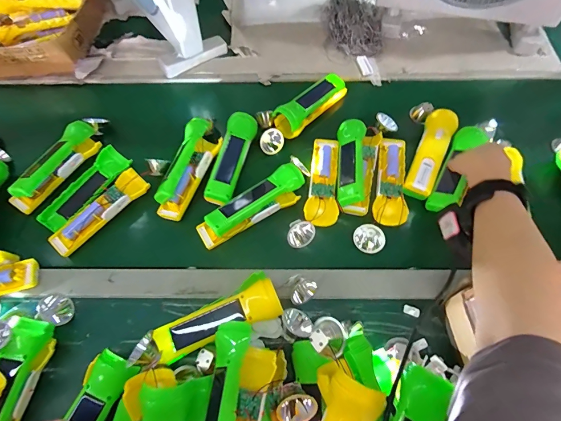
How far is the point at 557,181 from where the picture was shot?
549 mm

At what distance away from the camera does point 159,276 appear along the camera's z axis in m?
0.469

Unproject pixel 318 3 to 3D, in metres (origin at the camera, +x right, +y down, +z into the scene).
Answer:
(0.092, -0.501, 0.777)

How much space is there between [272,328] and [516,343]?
0.271 metres

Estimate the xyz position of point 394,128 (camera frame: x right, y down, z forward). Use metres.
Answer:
(0.205, -0.148, 0.578)

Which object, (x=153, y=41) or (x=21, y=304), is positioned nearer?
(x=21, y=304)

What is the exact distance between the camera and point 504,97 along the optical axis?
653mm

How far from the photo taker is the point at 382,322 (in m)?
0.434

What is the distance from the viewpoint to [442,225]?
40.3 centimetres

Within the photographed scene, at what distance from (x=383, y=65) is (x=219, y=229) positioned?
1.632 ft

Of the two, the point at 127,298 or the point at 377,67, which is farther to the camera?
the point at 377,67

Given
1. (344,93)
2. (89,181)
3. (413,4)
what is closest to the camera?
(89,181)

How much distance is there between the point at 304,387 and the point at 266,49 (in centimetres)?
66.6

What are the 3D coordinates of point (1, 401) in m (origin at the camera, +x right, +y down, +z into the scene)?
(-0.312, 0.214, 0.360)

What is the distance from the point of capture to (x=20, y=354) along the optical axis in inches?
15.03

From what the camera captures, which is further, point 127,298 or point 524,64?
point 524,64

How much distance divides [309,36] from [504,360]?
726mm

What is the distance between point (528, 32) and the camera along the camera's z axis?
0.684m

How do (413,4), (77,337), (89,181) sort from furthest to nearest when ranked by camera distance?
1. (413,4)
2. (89,181)
3. (77,337)

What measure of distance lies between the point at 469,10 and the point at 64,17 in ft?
2.789

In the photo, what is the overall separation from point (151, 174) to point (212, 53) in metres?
0.322

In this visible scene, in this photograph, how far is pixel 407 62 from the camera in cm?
67.2

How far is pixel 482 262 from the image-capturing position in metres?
0.309
